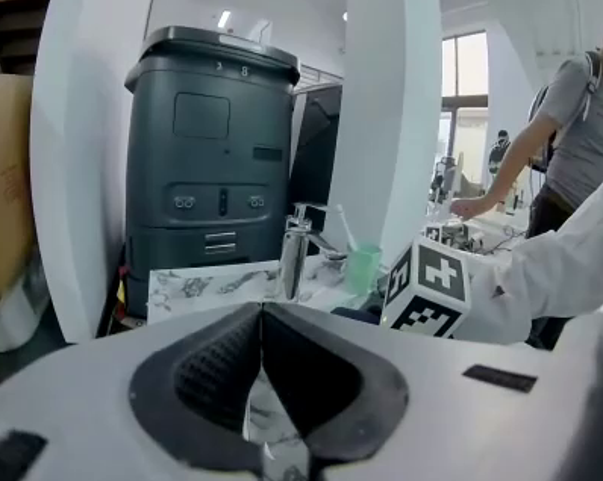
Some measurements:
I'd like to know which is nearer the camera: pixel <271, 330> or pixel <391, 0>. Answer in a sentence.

Measured from the camera, the closer of pixel <271, 330> and pixel <391, 0> is pixel <271, 330>.

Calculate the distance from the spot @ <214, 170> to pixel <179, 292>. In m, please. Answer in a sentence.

Measured point to point, the spot @ <214, 170> and pixel <179, 292> are 0.386 m apart.

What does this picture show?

A black gripper points towards a marbled counter with a metal tap and a green cup, with a large dark grey cabinet-like unit behind it and a person in a grey shirt at the right.

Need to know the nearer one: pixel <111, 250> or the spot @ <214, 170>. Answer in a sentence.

Comparing how far pixel <111, 250> and the spot @ <214, 170> are from the camera, the nearer is the spot @ <214, 170>.

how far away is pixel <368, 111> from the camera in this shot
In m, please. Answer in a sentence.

Pixel <368, 111> has a depth from the camera of 0.573 m.

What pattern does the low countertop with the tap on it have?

White and grey marbling

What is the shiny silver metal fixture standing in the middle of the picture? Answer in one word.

Faucet

